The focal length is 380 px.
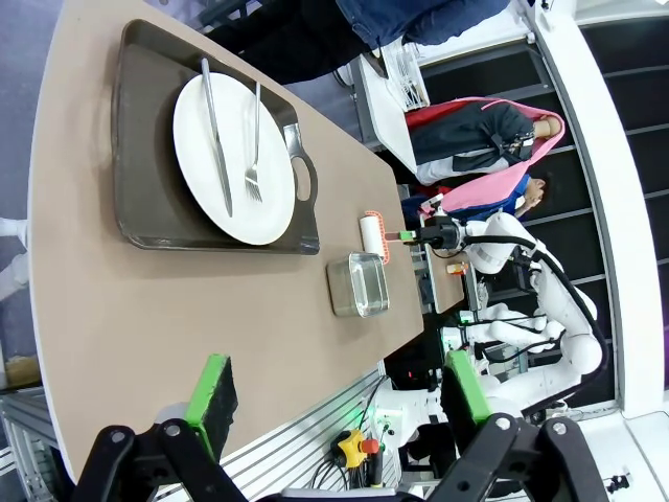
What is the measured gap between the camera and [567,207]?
4.173 meters

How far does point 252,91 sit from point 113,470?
577 mm

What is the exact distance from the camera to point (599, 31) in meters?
3.581

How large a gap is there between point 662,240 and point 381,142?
4305 mm

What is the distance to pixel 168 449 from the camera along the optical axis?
9.4 centimetres

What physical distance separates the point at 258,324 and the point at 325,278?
8.93 inches

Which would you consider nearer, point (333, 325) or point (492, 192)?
point (333, 325)

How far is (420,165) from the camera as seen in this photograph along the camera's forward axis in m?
2.128

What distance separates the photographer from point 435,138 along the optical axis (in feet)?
6.535

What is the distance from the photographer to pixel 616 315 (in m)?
3.745

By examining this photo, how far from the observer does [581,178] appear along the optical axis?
4051 millimetres

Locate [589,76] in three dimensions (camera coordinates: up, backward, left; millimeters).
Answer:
(2302, -3693, -3270)

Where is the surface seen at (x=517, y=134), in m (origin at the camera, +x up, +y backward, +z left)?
(0.664, -1.824, -1.000)

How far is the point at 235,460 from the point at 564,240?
4.810 m

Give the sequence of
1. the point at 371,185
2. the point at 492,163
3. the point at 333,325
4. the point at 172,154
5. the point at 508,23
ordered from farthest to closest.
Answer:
the point at 508,23
the point at 492,163
the point at 371,185
the point at 333,325
the point at 172,154

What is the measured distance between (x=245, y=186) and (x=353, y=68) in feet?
3.676

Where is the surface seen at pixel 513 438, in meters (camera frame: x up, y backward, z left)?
(-0.054, -0.095, -0.053)

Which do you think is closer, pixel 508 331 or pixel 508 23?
pixel 508 331

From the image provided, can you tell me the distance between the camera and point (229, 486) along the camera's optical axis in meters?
0.084

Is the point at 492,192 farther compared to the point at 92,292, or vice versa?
the point at 492,192

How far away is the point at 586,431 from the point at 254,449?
459.7 centimetres

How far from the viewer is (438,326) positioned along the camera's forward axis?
2.051 m

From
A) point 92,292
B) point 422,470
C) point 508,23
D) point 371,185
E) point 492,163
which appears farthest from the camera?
point 508,23
